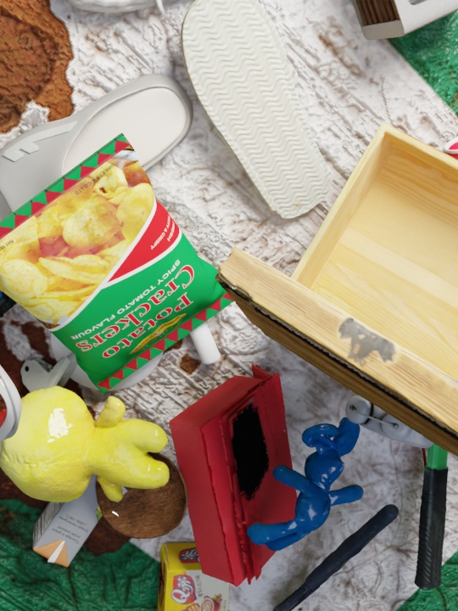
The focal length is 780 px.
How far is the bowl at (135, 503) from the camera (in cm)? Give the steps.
Edges: (96, 495), (186, 495)
Physical size ≈ 10.2 cm
Size in the image = 186 - 96 = 90 px
Distance = focal length * physical size / size in the image = 780 * 10.2 / 90 = 88.4 cm
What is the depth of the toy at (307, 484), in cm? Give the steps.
Edges: (356, 424), (252, 541)
Physical size ≈ 17.0 cm
Size in the image = sqrt((356 - 252)^2 + (541 - 424)^2) = 157 px
Distance = focal length * physical size / size in the image = 780 * 17.0 / 157 = 84.5 cm
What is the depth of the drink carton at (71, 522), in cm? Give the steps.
Edges: (95, 479), (43, 556)
Physical size ≈ 11.2 cm
Size in the image = sqrt((95 - 43)^2 + (556 - 479)^2) = 93 px
Distance = focal length * physical size / size in the image = 780 * 11.2 / 93 = 93.9 cm
